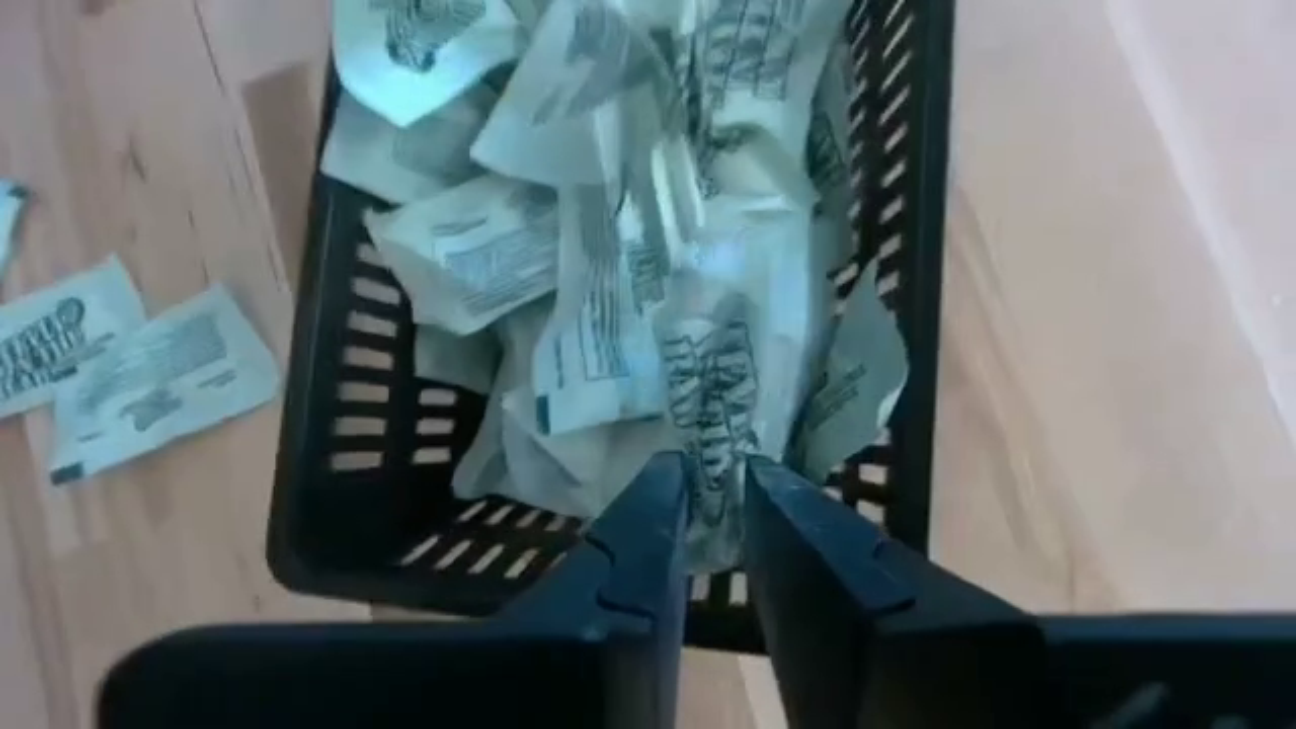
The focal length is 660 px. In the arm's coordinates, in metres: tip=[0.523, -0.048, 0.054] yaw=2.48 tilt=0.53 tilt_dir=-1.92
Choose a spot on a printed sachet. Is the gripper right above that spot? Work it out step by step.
Printed sachet: at (713, 470)
Where the gripper would land: (720, 478)
Error right in the image ≈ -0.001 m
Error up in the image ≈ 0.002 m
Image right, in the arm's axes = (cos(yaw), sin(yaw)) = (cos(2.48), sin(2.48)) = (-0.789, 0.614)
Image up, in the arm's axes = (-sin(yaw), cos(yaw)) = (-0.614, -0.789)
Move = error right × image right + error up × image up = -0.001 × (-0.789, 0.614) + 0.002 × (-0.614, -0.789) = (0.000, -0.002) m
New position = tip + move = (0.523, -0.048) + (0.000, -0.002) = (0.523, -0.050) m
Length of the move = √(0.000² + (-0.002)²) = 0.002 m
Lined up (within 0.02 m)? 0.002 < 0.02, so yes
